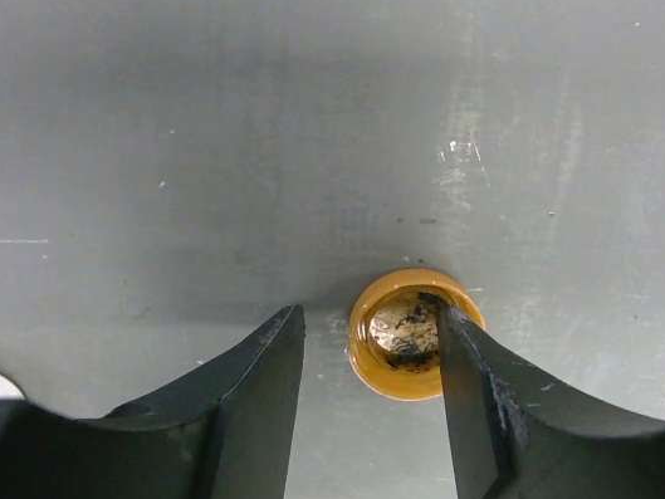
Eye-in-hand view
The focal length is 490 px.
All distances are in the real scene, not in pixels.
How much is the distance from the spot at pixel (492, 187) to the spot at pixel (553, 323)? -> 5.1 cm
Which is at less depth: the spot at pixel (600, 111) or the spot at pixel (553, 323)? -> the spot at pixel (600, 111)
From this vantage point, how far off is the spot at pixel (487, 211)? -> 13.9 cm
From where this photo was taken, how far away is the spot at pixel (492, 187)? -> 13.7 cm
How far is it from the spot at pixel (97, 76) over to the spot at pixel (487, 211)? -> 10.9 cm
